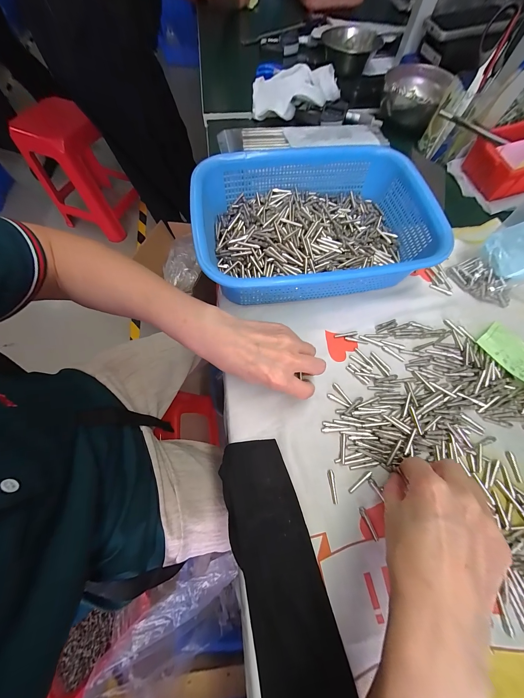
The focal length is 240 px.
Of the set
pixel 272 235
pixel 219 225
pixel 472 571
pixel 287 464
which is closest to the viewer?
pixel 472 571

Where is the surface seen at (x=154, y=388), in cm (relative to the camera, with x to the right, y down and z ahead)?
(-21.5, 8.0, 48.1)

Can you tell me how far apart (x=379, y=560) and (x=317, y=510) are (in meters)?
0.065

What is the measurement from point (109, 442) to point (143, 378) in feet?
0.543

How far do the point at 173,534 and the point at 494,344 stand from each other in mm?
500

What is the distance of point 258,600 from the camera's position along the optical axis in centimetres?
20.7

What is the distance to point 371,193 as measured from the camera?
368 mm

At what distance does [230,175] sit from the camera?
32.5cm

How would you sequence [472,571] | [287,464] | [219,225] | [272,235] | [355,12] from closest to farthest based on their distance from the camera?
[472,571]
[287,464]
[272,235]
[219,225]
[355,12]

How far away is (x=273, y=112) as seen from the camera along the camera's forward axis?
17.78 inches

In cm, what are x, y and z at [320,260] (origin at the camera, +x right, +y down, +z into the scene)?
(7.3, -11.0, 30.1)

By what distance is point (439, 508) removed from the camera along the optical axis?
0.163 meters

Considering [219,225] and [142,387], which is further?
[142,387]

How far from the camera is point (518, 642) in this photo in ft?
0.651

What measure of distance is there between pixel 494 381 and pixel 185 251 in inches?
32.73

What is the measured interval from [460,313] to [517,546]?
24.7 centimetres

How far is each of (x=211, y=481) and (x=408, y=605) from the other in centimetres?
34.7

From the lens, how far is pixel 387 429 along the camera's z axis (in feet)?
0.831

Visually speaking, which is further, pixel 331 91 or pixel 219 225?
pixel 331 91

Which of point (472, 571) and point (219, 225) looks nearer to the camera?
point (472, 571)

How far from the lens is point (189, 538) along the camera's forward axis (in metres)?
0.370

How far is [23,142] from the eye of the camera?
3.128 feet

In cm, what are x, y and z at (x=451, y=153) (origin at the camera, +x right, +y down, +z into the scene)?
(32.9, -33.9, 41.7)
